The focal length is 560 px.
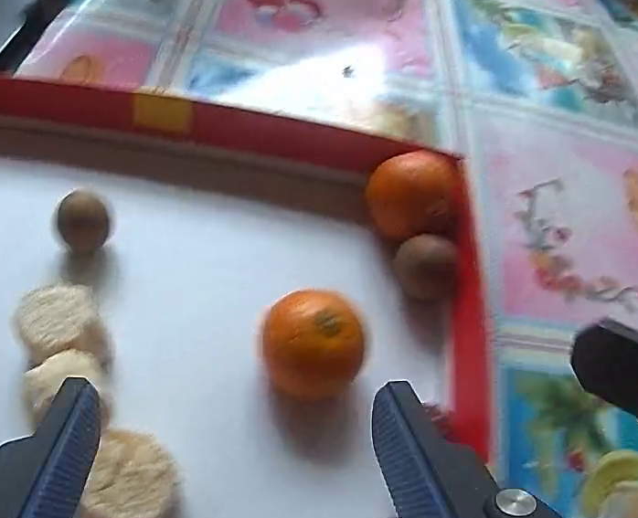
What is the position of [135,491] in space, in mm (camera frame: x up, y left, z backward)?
(-60, 45, -130)

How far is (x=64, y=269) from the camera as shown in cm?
18.6

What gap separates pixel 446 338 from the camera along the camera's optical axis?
19.5 cm

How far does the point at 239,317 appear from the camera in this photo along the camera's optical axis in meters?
0.188

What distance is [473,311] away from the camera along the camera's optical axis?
0.593 feet

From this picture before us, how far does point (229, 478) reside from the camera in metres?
0.154

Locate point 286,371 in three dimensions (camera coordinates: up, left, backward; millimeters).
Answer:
(-32, 9, -160)

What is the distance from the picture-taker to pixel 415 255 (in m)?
0.194

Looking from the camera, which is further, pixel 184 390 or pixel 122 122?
pixel 122 122

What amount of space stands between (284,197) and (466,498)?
0.160 m

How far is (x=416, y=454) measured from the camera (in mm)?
94

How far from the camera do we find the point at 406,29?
12.90 inches

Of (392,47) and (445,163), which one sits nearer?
(445,163)

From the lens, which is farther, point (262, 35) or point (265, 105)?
point (262, 35)

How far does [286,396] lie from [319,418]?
0.013 meters

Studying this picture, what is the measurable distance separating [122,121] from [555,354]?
20.1 cm

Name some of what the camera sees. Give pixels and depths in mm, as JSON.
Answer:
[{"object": "orange", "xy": [314, 343], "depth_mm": 158}]

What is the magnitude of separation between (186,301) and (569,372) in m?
0.148
